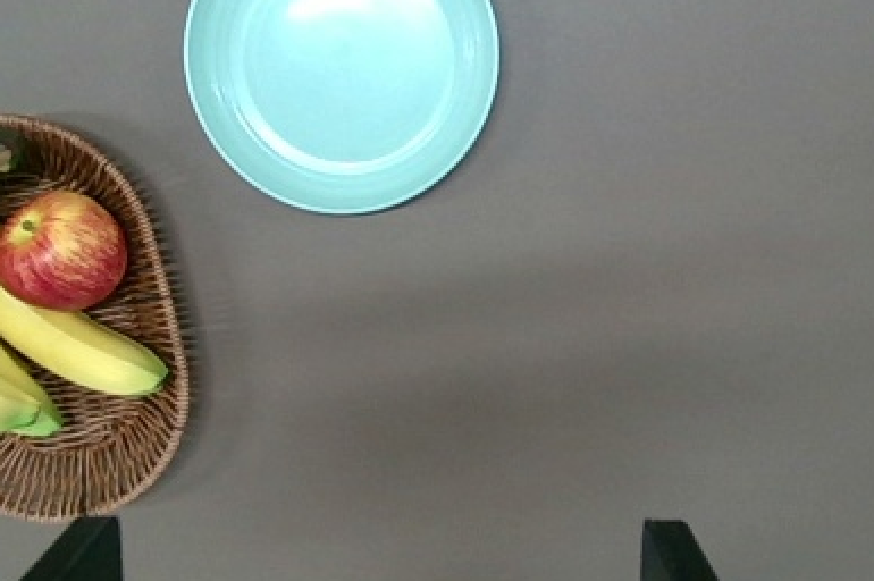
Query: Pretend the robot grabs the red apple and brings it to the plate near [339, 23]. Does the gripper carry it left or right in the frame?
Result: Right.
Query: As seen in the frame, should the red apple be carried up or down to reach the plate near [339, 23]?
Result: Up.
